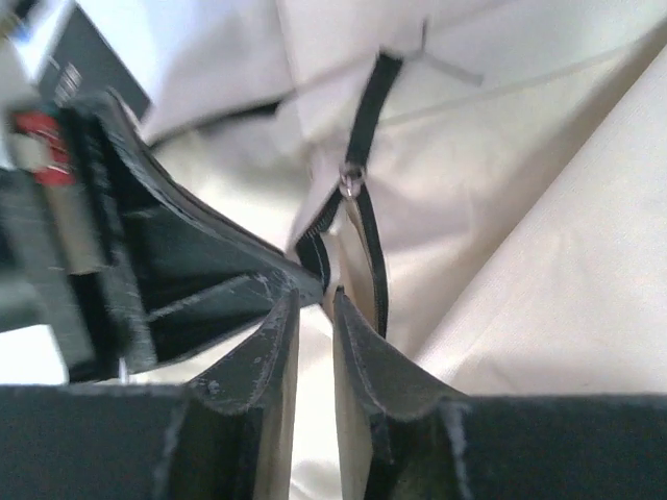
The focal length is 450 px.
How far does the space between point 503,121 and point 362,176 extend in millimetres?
69

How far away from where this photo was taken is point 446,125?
0.21 meters

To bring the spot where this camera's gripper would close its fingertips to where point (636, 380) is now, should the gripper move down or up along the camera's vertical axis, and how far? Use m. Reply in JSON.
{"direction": "down", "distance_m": 0.035}

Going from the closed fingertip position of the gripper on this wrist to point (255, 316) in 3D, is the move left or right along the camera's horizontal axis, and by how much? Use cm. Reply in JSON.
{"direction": "left", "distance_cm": 2.7}

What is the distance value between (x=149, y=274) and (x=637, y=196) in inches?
7.26

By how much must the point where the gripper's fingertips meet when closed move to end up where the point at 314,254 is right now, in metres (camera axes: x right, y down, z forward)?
(-0.003, -0.015, 0.056)

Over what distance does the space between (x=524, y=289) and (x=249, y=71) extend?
18.9 cm

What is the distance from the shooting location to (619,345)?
0.18 metres

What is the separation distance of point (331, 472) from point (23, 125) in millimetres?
273

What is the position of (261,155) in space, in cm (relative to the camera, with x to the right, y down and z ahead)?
(-4.4, -5.6, 26.8)

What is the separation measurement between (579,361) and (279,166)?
181 millimetres

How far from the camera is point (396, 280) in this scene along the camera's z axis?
0.23 meters

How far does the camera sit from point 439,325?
0.728 ft

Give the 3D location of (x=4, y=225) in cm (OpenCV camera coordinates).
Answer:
(-9.7, -0.7, 12.9)

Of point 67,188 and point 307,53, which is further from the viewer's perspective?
point 307,53

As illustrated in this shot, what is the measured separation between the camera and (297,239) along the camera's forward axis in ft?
0.69

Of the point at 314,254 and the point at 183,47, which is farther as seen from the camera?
the point at 183,47

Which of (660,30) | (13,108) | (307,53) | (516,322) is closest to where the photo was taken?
(13,108)

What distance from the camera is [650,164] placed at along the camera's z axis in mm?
165

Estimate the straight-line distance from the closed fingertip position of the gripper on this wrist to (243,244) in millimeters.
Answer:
44

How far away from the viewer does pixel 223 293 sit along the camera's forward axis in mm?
179

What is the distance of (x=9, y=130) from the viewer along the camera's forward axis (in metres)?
0.12

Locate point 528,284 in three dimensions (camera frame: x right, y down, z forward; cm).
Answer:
(8.5, 1.5, 19.9)

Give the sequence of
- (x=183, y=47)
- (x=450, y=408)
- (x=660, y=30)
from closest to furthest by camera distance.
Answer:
1. (x=450, y=408)
2. (x=660, y=30)
3. (x=183, y=47)

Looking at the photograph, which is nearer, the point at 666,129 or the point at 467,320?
the point at 666,129

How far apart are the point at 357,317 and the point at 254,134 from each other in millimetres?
179

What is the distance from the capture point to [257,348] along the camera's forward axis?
95 mm
